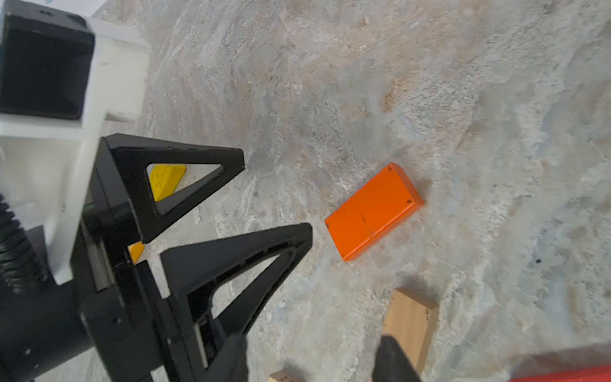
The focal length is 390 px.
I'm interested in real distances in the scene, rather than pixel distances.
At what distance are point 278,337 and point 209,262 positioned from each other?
162 mm

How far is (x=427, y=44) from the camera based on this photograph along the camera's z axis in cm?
24.6

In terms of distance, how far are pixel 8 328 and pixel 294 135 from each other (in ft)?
0.678

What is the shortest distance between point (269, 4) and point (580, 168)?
273 mm

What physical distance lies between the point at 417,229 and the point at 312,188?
87 mm

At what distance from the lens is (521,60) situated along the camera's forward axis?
0.694ft

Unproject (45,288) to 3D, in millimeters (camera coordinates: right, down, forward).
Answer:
(-101, 34, 162)

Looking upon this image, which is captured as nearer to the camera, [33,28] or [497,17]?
[33,28]

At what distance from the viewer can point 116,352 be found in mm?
158

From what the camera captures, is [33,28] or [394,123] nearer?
[33,28]

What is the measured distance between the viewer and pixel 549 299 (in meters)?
0.201

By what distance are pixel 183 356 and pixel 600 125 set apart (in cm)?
21.6

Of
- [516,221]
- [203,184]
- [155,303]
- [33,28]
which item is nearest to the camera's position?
[33,28]

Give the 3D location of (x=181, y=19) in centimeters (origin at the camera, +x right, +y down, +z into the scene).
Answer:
(-14.3, -18.5, 43.3)

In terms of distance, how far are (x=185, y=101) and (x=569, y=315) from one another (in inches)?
14.45

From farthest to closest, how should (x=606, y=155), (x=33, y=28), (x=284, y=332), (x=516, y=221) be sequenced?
(x=284, y=332) → (x=516, y=221) → (x=606, y=155) → (x=33, y=28)

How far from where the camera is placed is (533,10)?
208mm

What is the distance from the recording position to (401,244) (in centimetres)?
25.1

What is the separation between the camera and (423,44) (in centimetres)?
24.9

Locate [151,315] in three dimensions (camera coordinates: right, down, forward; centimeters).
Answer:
(-6.0, 4.4, 16.3)

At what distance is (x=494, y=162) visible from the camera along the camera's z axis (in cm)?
21.9

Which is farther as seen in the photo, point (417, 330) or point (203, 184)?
point (203, 184)

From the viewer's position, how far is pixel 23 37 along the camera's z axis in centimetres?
12.0
